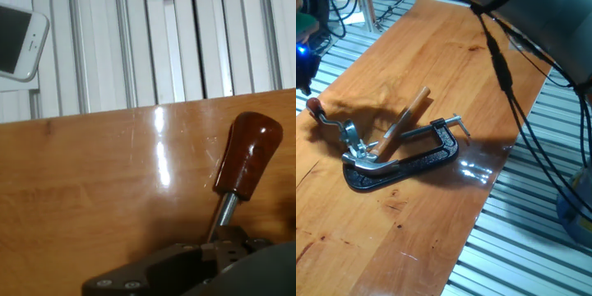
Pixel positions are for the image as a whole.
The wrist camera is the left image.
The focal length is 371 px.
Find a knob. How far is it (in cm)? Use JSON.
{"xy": [249, 154], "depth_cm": 30.3}
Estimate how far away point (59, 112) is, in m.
0.350
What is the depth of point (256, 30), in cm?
35.8
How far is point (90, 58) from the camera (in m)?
0.355
